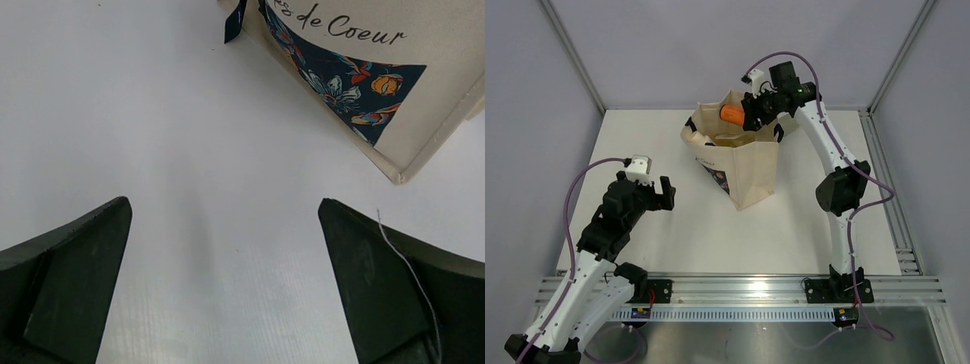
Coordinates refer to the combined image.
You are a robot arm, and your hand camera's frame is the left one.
As far as I can tell, the beige canvas bag at pixel (432, 13) is 21.3 cm from the camera.
For the fingers to line up with the beige canvas bag at pixel (432, 13), the hand should shift 13.4 cm to the right.
